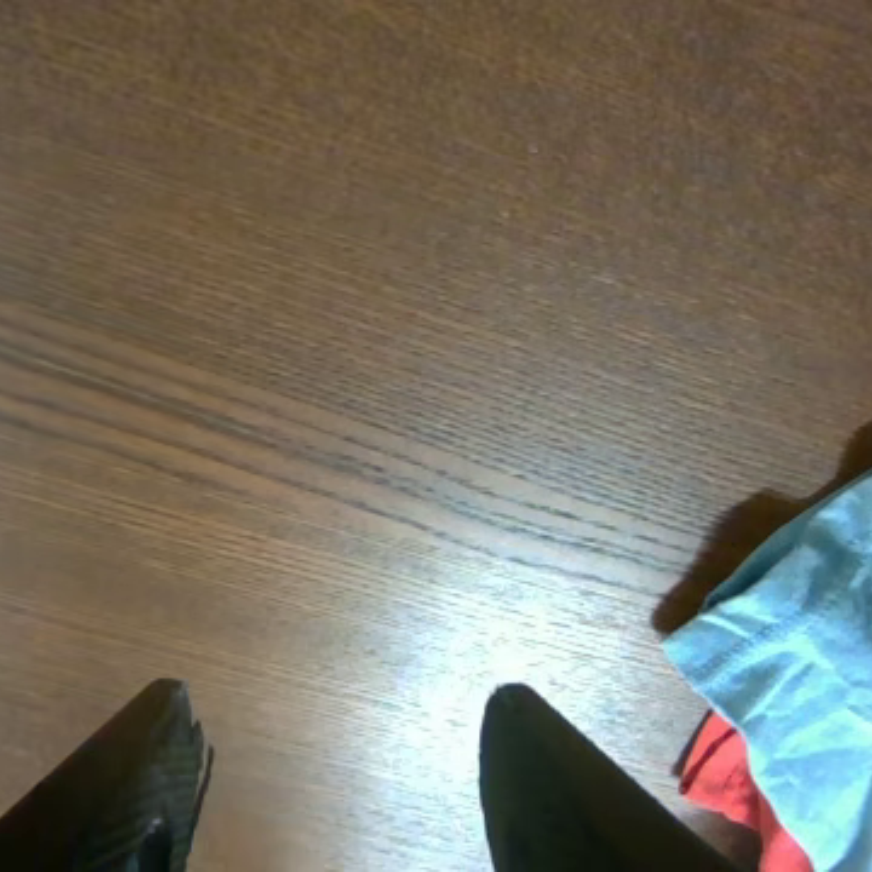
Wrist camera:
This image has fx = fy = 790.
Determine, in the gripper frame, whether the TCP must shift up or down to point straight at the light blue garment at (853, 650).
Down.

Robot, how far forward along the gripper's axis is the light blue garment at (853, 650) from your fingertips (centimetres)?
Approx. 11.9 cm.

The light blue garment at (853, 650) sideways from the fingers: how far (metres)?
Right 0.158 m.

